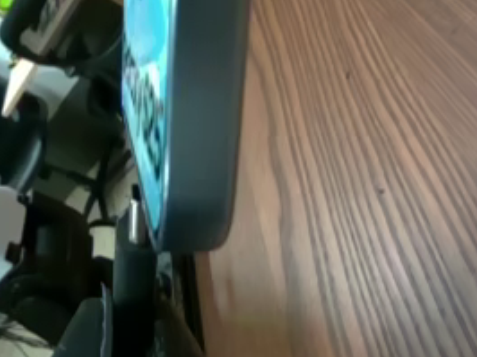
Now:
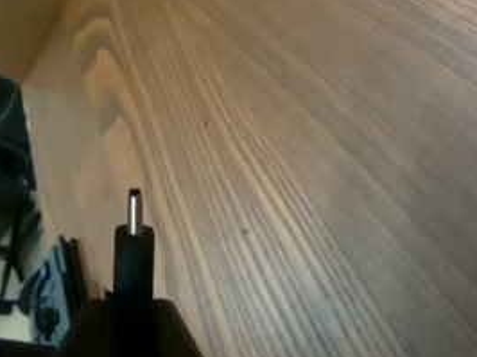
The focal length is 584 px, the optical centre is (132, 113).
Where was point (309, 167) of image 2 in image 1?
[471, 133]
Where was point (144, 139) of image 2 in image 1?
[272, 83]
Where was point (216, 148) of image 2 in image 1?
[357, 100]
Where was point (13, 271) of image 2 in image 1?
[96, 203]
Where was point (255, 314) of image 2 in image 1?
[381, 278]
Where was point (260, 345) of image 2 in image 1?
[383, 309]
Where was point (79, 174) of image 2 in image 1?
hidden
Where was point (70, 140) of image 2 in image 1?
hidden
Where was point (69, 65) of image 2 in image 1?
hidden
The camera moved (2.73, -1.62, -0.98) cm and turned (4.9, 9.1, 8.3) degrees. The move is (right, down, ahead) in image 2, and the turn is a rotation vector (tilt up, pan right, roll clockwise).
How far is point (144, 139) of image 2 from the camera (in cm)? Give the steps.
Match in image 1: (272, 83)
Lens distortion: small
Corrected for the turn = (272, 83) rotated by (-4.9, -9.1, -8.3) degrees = (175, 120)
Disparity in x = 175 - 144 = 31 px
Pixels from centre = 175 - 132 = 43 px
Depth = (focal length * move right - pixels from centre * move ahead) / disparity = (584 * 2.73 - 43 * (-0.98)) / 31 = (1594.32 - (-42.14)) / 31 = 1636.46 / 31 = 52.8 cm
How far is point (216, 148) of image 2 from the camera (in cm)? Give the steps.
Match in image 1: (357, 100)
Lens distortion: small
Corrected for the turn = (357, 100) rotated by (-4.9, -9.1, -8.3) degrees = (256, 125)
Disparity in x = 256 - 216 = 40 px
Pixels from centre = 256 - 132 = 124 px
Depth = (focal length * move right - pixels from centre * move ahead) / disparity = (584 * 2.73 - 124 * (-0.98)) / 40 = (1594.32 - (-121.52)) / 40 = 1715.84 / 40 = 42.9 cm
